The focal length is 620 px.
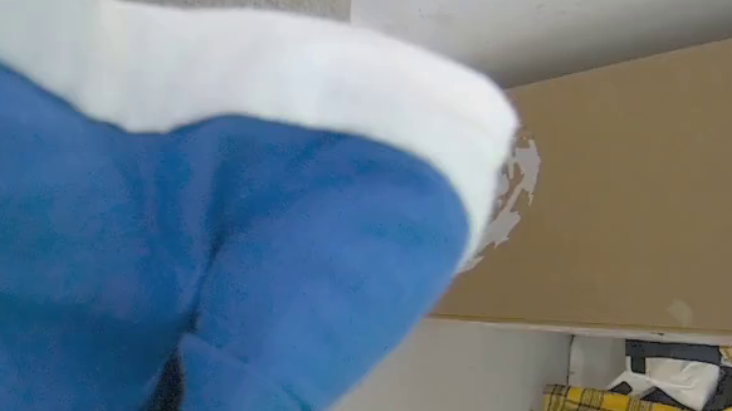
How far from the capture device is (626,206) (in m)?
0.620

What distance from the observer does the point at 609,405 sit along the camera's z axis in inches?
41.87

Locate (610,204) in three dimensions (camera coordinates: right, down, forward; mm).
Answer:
(215, 1, 629)

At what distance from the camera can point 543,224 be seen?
66.3cm

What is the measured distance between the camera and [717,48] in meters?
0.606

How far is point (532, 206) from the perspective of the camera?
67.2cm

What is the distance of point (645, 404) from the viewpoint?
1.039 meters

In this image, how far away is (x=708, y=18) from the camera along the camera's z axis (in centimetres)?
64.7

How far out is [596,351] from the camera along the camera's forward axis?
3.675 ft

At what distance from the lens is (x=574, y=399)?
1099 mm
